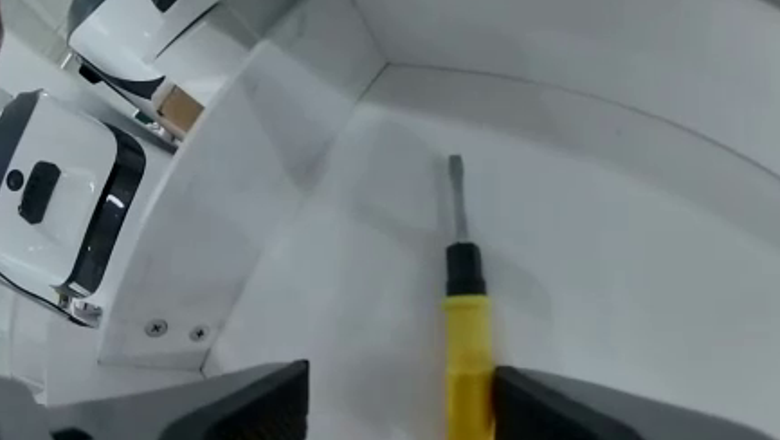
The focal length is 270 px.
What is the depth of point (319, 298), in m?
0.150
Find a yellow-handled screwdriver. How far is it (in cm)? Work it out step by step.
Pixel: (467, 385)
Endpoints: (446, 342), (491, 342)
Apparent size = 491 - 446 = 45 px
Real size: about 1.8 cm
Distance from the camera = focal length * real size / apparent size = 270 * 1.8 / 45 = 10.8 cm
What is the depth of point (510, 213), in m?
0.124
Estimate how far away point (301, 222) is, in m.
0.174
